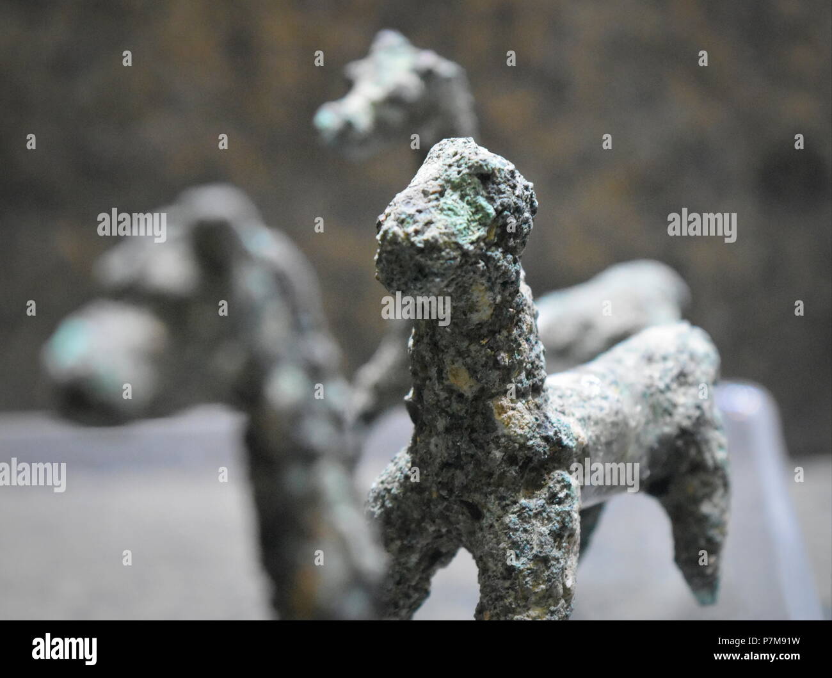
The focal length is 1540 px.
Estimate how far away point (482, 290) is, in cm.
18.3
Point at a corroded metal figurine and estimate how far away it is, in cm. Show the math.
Position in the image: (526, 411)
Opposite edges: (429, 152), (569, 611)
Apparent size = √((569 - 429)² + (611 - 152)²) = 480 px
Real size ≈ 6.0 cm
Distance = focal length × real size / apparent size = 1540 × 6.0 / 480 = 19.2 cm
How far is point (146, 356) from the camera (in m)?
0.220
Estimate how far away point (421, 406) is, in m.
0.196
